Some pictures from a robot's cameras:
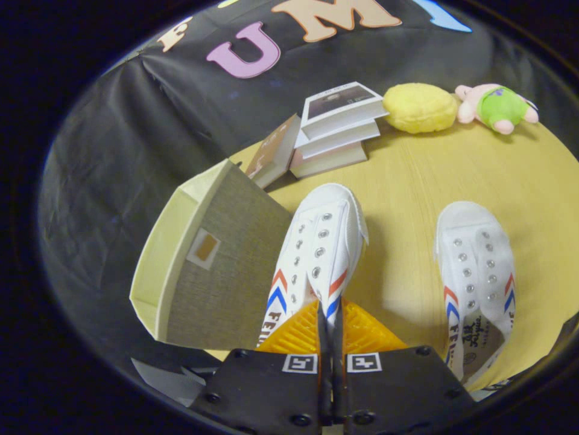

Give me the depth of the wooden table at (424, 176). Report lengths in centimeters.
Roughly 24.9 cm
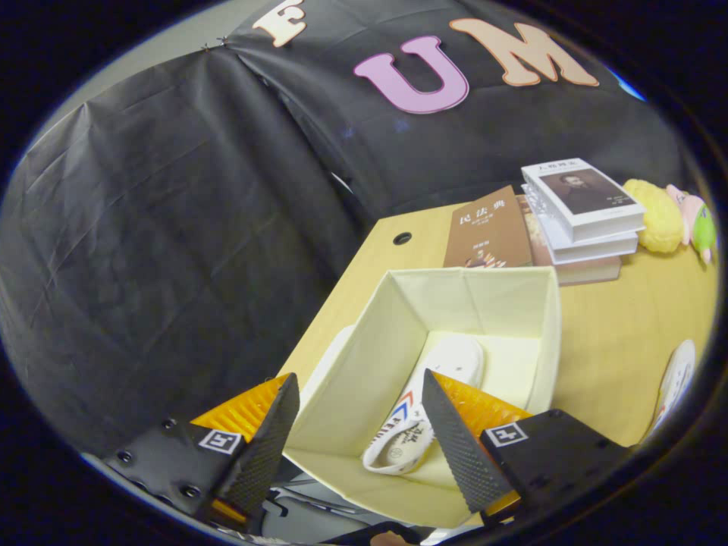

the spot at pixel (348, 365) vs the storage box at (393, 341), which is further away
The storage box at (393, 341)
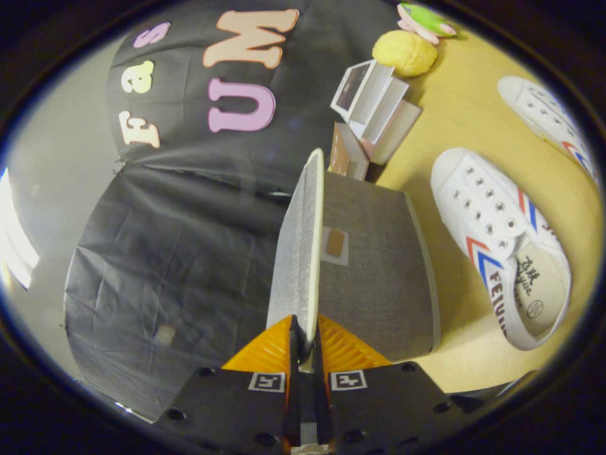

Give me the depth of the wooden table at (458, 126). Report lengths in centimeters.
Roughly 19.2 cm
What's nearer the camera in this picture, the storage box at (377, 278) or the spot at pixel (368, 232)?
The storage box at (377, 278)
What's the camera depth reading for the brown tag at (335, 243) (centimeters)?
Roughly 20.2 cm
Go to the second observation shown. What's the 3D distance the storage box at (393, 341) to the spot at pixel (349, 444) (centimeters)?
Roughly 16.6 cm
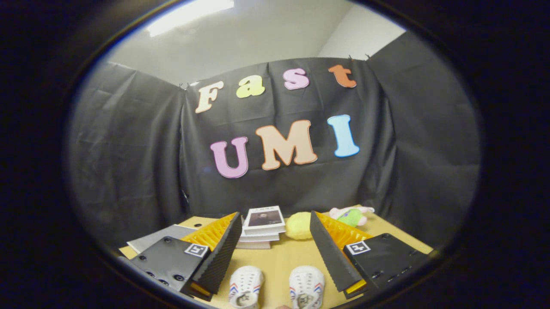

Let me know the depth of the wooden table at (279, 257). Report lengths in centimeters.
Roughly 38.4 cm
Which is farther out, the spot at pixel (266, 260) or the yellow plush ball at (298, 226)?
The yellow plush ball at (298, 226)
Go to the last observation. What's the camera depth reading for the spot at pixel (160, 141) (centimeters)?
Roughly 82.0 cm
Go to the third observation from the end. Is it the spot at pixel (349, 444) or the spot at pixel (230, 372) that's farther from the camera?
The spot at pixel (230, 372)
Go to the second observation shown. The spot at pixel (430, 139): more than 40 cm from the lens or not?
Yep
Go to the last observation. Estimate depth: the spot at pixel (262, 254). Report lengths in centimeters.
Roughly 41.1 cm
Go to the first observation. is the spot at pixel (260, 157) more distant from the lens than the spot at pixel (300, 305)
Yep
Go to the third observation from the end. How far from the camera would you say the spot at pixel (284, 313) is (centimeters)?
Roughly 77.4 cm
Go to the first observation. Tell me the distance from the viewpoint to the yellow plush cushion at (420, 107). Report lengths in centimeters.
Roughly 24.6 cm
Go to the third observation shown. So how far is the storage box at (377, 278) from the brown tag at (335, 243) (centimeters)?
Roughly 5.8 cm
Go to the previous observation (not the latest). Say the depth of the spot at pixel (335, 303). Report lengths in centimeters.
Roughly 16.4 cm
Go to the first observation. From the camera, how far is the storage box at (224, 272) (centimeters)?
Roughly 22.2 cm
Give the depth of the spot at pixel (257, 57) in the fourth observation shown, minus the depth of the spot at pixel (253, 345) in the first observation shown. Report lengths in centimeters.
84.3 cm
